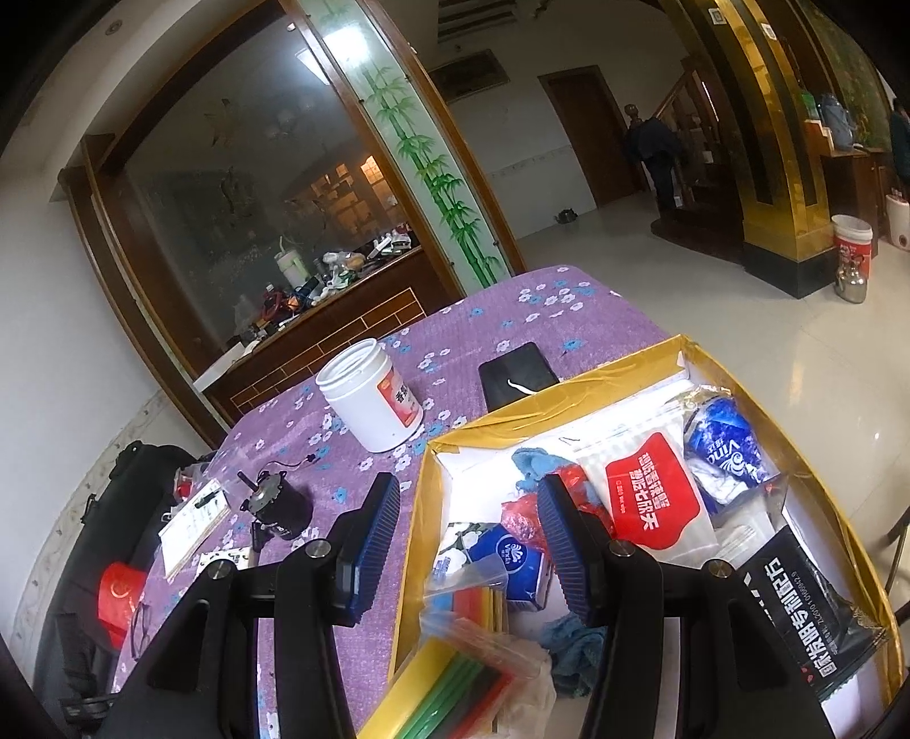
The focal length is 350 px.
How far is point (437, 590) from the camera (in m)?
0.19
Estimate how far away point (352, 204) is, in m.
1.12
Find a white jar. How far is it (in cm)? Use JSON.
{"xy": [362, 383], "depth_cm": 34.0}
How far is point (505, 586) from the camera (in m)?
0.16
